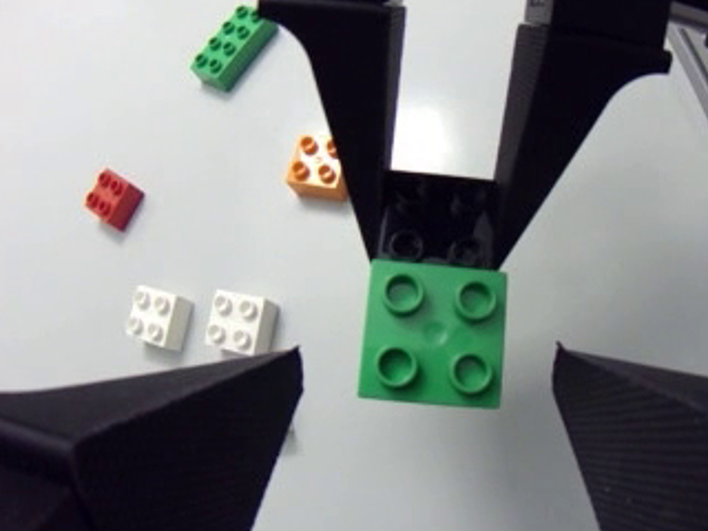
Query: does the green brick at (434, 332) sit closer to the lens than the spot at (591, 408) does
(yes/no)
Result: No
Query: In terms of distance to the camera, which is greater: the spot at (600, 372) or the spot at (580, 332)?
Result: The spot at (580, 332)
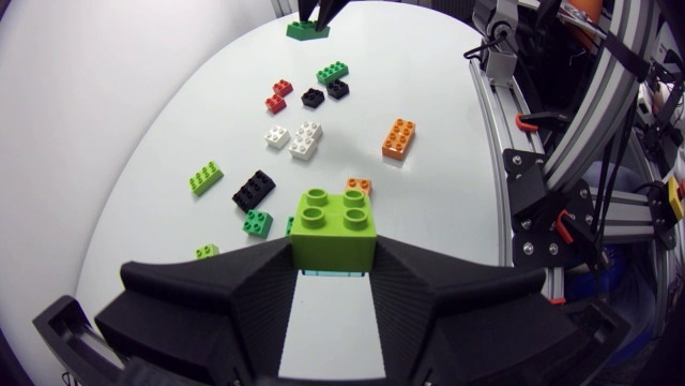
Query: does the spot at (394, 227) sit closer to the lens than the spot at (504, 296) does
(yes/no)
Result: No
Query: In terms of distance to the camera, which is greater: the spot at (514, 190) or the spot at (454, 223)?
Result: The spot at (454, 223)
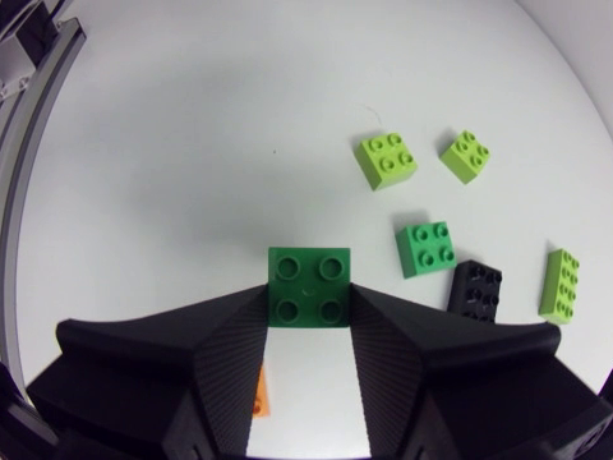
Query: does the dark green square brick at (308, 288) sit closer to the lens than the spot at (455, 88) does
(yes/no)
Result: Yes
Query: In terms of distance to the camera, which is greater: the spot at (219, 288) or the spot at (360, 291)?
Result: The spot at (219, 288)
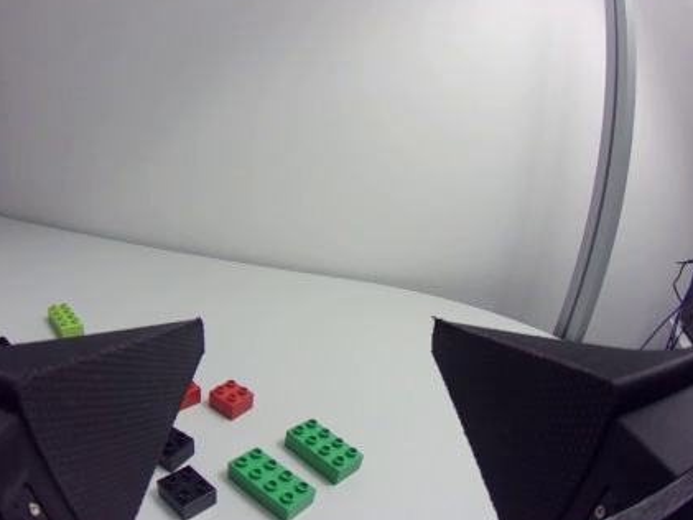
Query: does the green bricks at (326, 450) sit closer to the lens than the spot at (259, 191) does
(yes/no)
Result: Yes
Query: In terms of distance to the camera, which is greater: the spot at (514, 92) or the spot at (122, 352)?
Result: The spot at (514, 92)
